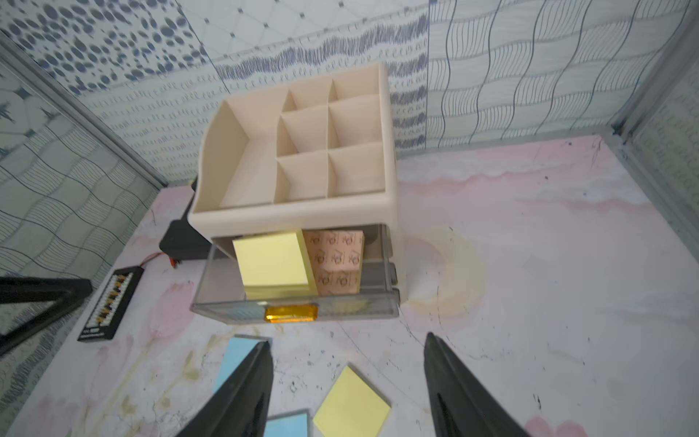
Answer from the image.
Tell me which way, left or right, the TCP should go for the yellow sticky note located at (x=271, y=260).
left
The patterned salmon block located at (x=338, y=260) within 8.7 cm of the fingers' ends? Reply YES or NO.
NO
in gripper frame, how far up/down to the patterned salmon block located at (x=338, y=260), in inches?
down: 2.9
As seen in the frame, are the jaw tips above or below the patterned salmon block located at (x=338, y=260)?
below
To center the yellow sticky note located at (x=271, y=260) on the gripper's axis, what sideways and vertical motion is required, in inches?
left: 2.9, then down: 2.3
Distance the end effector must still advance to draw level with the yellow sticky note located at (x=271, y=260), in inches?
5.2
